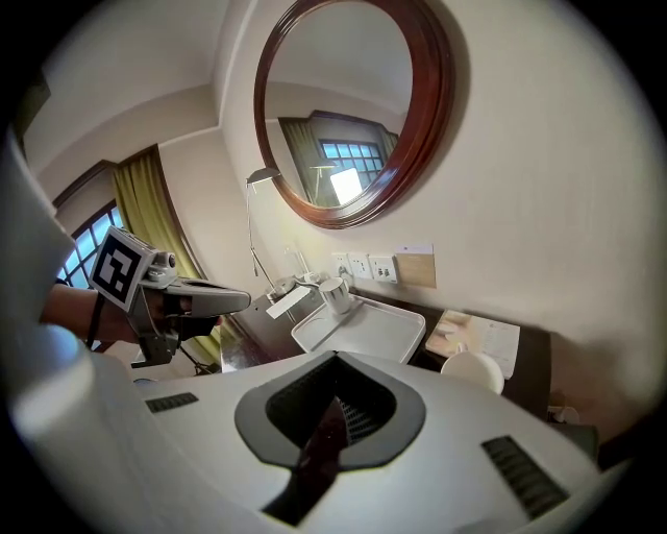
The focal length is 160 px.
the point at (370, 158) vs the point at (215, 278) closest:
the point at (370, 158)
the point at (201, 341) camera depth:
114.4 cm
the point at (469, 365) range from camera:
16.2 cm
the point at (370, 158) → the point at (201, 341) length:
184.0 cm
est. distance the point at (469, 365) to the point at (416, 262):
26.0 cm
farther from camera (the point at (369, 209) vs the point at (294, 236)):
the point at (294, 236)
range to the point at (416, 262):
36.9 cm
Distance (the point at (215, 278), the point at (294, 236)):
89.4 cm
